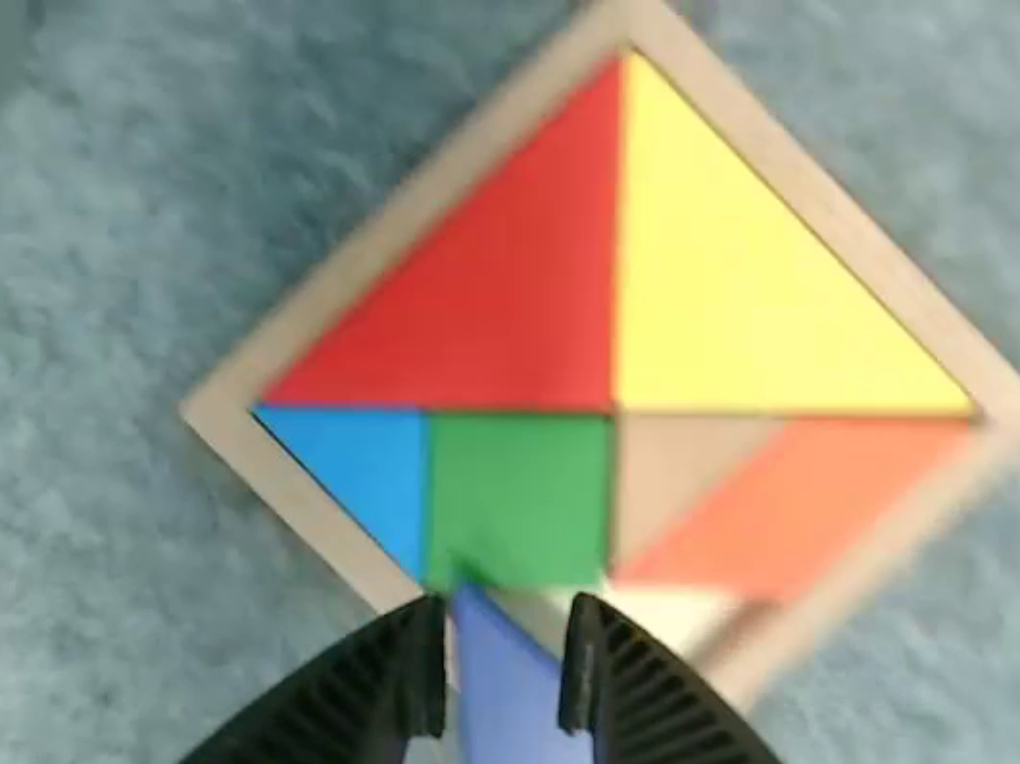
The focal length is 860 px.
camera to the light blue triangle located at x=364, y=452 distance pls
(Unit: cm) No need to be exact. The light blue triangle located at x=364, y=452 sits 17 cm from the camera.
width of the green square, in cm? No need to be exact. The green square measures 4 cm across.
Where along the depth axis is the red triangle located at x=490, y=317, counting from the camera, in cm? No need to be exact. The z-distance from the camera to the red triangle located at x=490, y=317 is 17 cm.
